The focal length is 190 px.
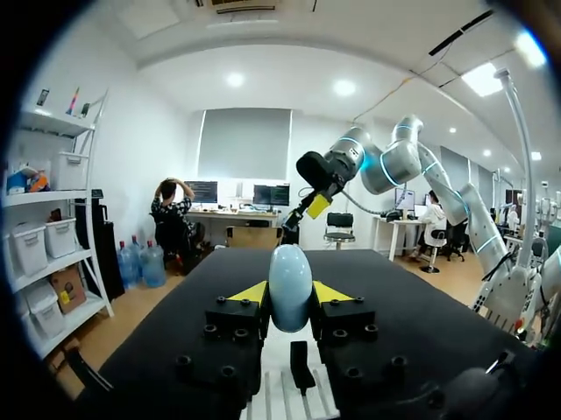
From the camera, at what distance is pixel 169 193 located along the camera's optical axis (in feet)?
5.769

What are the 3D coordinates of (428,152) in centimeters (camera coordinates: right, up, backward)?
(57.2, 25.1, -57.2)

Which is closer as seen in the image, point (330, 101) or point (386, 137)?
point (330, 101)

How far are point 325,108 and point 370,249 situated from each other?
2.663 metres

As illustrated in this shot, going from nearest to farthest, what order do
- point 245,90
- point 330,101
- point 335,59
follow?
point 335,59 < point 245,90 < point 330,101

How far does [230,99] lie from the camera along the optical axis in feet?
7.851

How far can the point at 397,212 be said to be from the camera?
234.0cm

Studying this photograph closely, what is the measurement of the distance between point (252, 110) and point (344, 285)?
3133 millimetres

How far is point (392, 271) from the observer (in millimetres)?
510

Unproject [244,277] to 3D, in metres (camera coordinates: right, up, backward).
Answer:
(-0.122, -0.173, -0.467)

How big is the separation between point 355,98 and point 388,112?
0.665 metres

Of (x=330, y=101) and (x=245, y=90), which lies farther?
(x=330, y=101)

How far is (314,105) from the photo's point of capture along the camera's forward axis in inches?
101.30

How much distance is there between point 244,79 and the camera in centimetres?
187.1

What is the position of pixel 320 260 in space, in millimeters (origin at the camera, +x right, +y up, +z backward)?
(109, -165, -630)

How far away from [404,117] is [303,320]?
29.44 inches

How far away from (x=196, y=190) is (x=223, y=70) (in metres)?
1.785

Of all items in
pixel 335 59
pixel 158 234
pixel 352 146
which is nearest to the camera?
pixel 352 146

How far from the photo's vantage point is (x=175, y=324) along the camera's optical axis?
23.3 cm

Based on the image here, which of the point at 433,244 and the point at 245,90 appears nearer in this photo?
the point at 433,244

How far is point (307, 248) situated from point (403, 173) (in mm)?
2648

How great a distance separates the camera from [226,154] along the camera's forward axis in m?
2.796

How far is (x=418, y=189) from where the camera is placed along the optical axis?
2.912 meters
